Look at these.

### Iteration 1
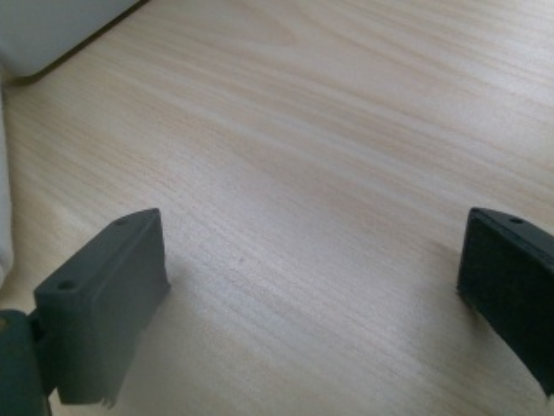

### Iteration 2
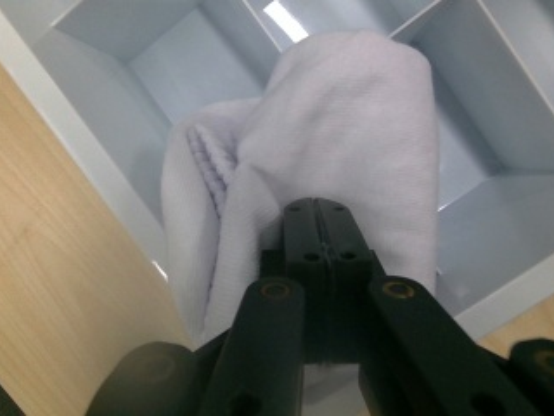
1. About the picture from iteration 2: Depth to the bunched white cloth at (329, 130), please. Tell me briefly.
Roughly 10.2 cm from the viewpoint.

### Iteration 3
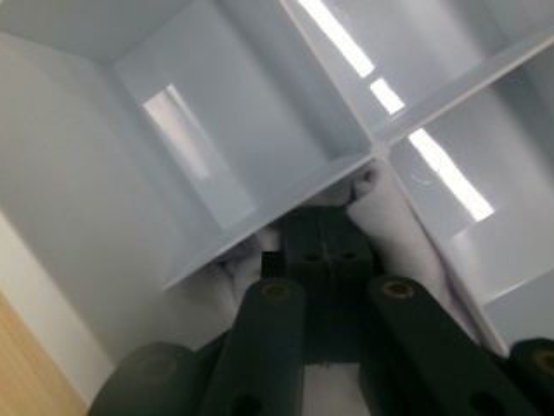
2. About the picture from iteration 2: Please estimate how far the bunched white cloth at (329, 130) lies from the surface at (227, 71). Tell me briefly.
Just about 9.4 cm.
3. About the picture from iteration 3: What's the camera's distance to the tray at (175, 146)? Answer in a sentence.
The camera is 13.8 cm from the tray at (175, 146).
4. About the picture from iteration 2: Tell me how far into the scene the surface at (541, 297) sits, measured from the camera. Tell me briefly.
Close to 10.0 cm.
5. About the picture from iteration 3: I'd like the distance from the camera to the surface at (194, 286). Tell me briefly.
Somewhere near 8.6 cm.
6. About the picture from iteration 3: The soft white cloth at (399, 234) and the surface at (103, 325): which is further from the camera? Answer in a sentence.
The soft white cloth at (399, 234) is the farther one.
